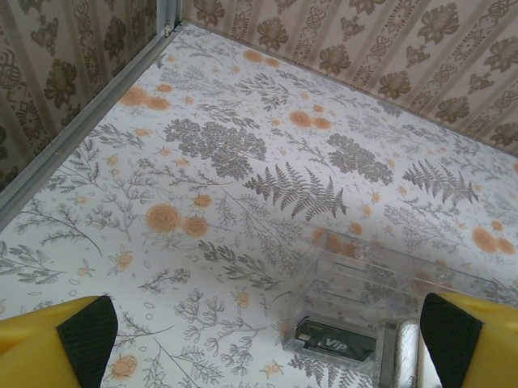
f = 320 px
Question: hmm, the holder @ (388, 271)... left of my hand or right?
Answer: right

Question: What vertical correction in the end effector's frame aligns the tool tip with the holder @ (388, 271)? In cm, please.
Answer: 21.1 cm down

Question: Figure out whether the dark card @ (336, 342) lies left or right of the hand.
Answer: right

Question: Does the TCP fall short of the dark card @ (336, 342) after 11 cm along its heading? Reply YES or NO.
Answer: YES

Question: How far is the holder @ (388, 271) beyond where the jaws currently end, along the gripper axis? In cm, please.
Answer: 27.3 cm

